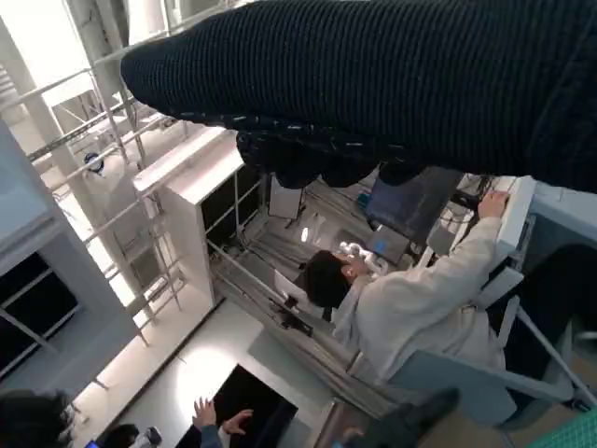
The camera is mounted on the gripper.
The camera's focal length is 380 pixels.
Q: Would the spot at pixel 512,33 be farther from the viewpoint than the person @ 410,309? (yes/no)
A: No
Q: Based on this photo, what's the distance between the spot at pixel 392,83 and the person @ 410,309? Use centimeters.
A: Best guess: 102.2 centimeters.
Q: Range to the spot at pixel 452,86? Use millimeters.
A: I'd estimate 63 millimeters.
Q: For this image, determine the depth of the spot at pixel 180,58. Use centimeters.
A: That's 8.4 centimeters.
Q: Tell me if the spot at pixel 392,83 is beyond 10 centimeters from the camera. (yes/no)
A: No
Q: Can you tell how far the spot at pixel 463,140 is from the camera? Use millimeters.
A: Approximately 66 millimeters.
